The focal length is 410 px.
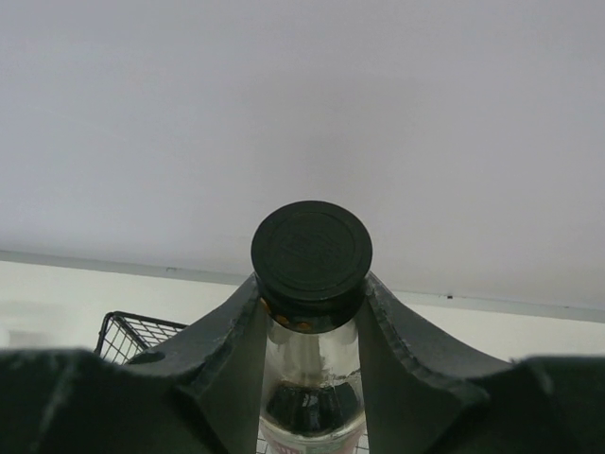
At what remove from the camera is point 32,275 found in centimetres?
60.1

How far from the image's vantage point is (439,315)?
21.13 inches

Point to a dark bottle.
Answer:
(311,248)

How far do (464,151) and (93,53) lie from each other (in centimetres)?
33.3

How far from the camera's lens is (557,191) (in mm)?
386

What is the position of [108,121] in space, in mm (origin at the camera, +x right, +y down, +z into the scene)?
(-188, -102, 402)

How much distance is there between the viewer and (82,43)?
0.34 meters

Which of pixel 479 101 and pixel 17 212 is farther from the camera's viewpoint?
pixel 17 212

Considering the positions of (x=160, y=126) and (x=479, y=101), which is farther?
(x=160, y=126)

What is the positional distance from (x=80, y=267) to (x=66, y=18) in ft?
1.27

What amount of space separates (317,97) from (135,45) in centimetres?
15.3

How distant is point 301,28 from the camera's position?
0.994ft

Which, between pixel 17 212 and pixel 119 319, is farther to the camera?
pixel 17 212

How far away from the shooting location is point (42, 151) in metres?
0.45

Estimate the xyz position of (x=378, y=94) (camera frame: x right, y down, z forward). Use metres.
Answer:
(0.063, -0.110, 0.335)

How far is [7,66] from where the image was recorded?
14.60 inches

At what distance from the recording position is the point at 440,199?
419 millimetres

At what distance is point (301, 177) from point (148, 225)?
0.23 meters
